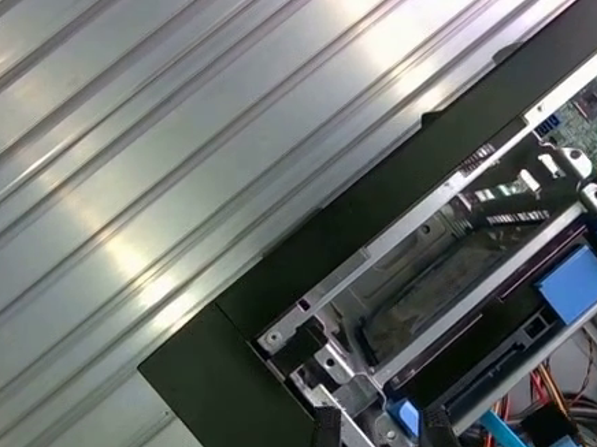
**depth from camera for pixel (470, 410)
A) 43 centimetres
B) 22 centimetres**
B

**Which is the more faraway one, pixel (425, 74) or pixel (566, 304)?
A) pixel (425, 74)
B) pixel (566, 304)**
A

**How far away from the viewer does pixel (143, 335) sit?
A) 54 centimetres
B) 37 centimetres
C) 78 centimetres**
B

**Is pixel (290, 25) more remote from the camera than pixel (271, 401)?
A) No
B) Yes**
B

